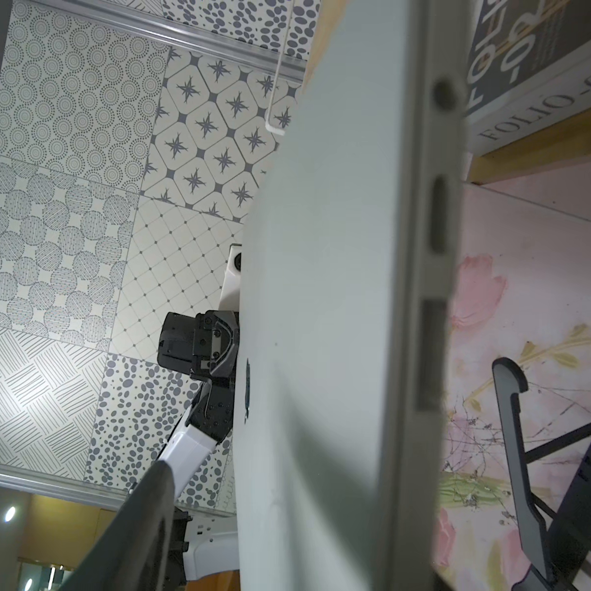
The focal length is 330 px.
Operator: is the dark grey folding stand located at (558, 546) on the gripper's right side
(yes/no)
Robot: yes
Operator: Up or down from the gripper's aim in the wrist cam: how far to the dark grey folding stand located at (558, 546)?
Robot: down: 256mm
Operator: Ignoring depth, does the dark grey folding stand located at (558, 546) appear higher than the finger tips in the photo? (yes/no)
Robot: no
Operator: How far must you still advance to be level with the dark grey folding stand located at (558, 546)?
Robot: approximately 118mm
